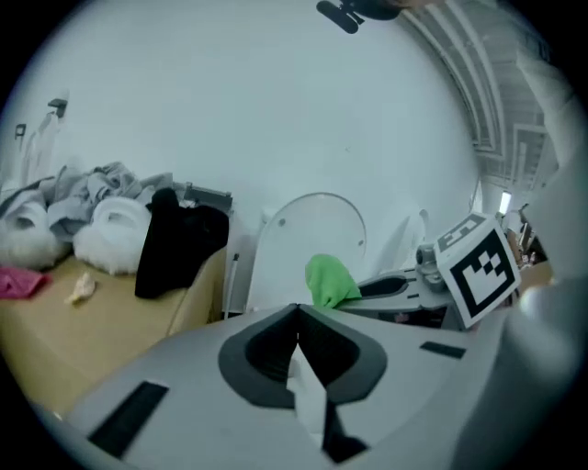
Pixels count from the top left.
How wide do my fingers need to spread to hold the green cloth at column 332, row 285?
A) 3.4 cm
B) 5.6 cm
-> B
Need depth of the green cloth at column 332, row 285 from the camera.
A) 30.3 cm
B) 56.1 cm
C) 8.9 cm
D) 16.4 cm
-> D
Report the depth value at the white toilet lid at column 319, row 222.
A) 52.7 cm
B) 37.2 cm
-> B
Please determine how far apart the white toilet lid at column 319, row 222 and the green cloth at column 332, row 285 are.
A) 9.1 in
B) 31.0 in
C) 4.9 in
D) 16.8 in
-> A
